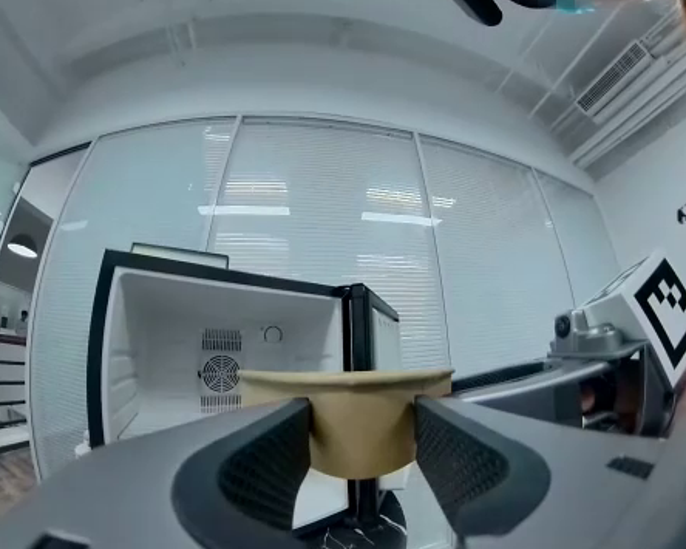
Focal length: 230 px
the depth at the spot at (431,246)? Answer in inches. Around 43.9 inches.
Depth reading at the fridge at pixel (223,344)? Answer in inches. Around 19.4 inches.
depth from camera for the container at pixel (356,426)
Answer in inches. Around 4.1 inches.
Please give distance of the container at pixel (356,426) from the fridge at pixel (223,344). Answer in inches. Around 19.1 inches.
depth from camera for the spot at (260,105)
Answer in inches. Around 49.1 inches.
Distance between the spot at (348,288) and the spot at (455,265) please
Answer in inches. Around 33.7 inches.
